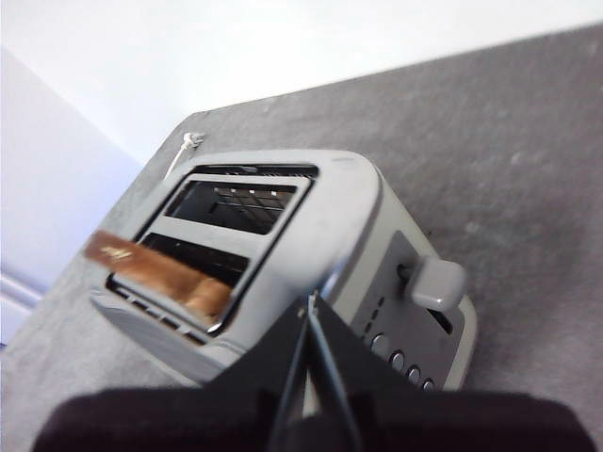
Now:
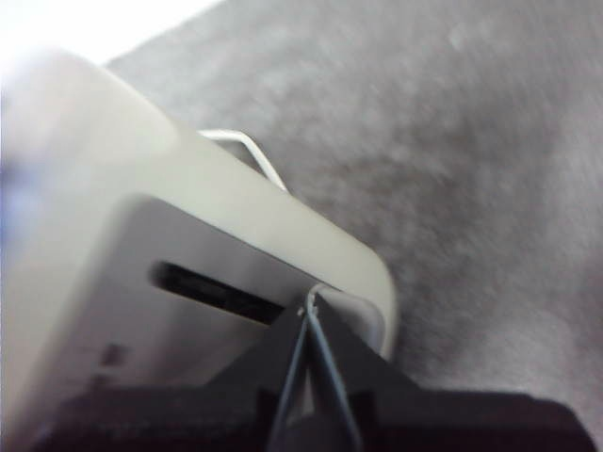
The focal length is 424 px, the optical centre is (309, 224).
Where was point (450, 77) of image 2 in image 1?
[511, 185]
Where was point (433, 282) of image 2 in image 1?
[498, 314]
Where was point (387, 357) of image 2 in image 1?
[465, 359]
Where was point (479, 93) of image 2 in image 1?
[531, 199]
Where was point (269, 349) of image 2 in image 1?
on the gripper
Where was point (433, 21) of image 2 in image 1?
[499, 145]
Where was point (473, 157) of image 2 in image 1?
[527, 239]
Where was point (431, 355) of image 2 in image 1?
[497, 360]
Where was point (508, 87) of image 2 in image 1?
[552, 198]
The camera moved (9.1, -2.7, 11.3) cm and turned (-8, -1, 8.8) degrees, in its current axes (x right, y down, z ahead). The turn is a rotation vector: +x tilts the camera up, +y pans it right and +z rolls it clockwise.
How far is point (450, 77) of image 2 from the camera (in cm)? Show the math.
Match in image 1: (511, 185)
Lens distortion: small
With the camera's turn undone = (511, 185) rotated by (8, 1, -8.8) degrees = (513, 91)
Parallax in x = 513 - 450 = 63 px
Pixels from centre = 513 - 309 = 204 px
Depth = (focal length × move right - pixels from centre × move ahead) / parallax = (424 × 9.1 - 204 × 11.3) / 63 = (3858.4 - 2305.2) / 63 = 1553.2 / 63 = 24.7 cm
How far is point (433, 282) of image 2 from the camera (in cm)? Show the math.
Match in image 1: (498, 314)
Lens distortion: small
With the camera's turn undone = (498, 314) rotated by (8, 1, -8.8) degrees = (511, 224)
Parallax in x = 511 - 433 = 78 px
Pixels from centre = 511 - 309 = 202 px
Depth = (focal length × move right - pixels from centre × move ahead) / parallax = (424 × 9.1 - 202 × 11.3) / 78 = (3858.4 - 2282.6) / 78 = 1575.8 / 78 = 20.2 cm
